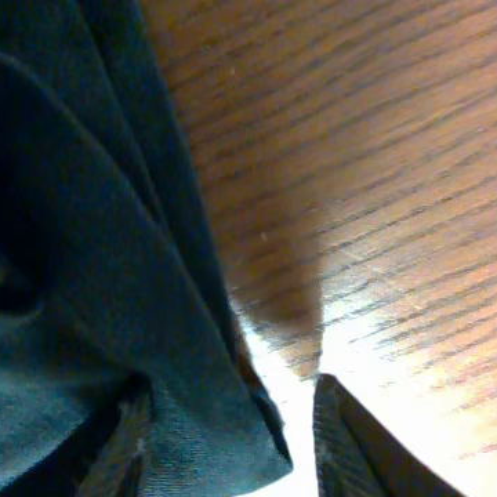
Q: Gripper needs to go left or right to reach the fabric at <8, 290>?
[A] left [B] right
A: [A] left
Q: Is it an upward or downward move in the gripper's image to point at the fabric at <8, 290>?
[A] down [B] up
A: [B] up
